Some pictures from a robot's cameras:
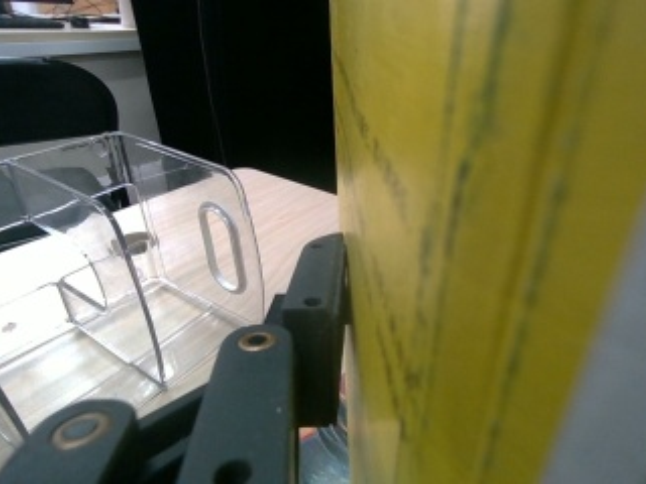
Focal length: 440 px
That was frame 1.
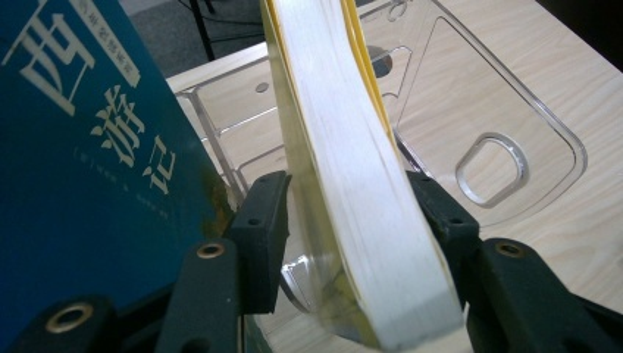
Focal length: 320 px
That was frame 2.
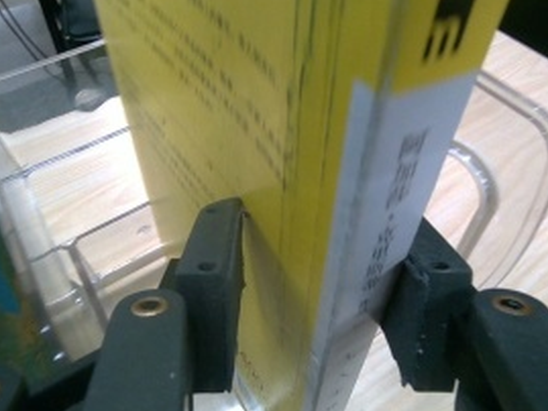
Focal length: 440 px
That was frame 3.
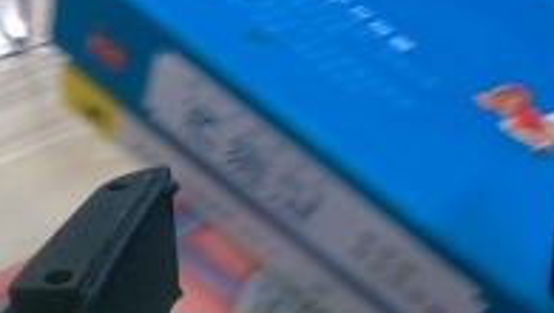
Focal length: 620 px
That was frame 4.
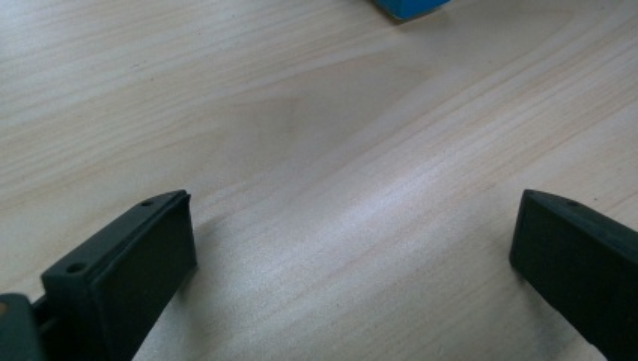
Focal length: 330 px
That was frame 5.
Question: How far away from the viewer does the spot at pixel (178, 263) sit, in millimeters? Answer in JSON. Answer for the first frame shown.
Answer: {"result_mm": 405}

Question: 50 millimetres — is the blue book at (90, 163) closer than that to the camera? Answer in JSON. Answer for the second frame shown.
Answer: {"result": false}

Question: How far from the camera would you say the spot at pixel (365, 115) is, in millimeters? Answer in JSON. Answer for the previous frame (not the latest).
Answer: {"result_mm": 117}

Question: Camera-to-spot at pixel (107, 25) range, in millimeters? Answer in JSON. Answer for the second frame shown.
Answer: {"result_mm": 107}

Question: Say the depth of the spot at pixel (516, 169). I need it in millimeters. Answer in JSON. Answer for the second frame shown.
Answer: {"result_mm": 199}

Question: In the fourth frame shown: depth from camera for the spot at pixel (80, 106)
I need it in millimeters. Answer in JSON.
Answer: {"result_mm": 165}

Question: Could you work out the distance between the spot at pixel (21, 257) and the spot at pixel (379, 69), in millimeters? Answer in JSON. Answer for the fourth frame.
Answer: {"result_mm": 132}

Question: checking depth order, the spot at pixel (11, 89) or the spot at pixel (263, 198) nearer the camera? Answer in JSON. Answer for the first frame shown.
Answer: {"result": "spot at pixel (263, 198)"}

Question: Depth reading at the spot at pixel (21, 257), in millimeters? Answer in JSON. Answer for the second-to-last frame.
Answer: {"result_mm": 198}

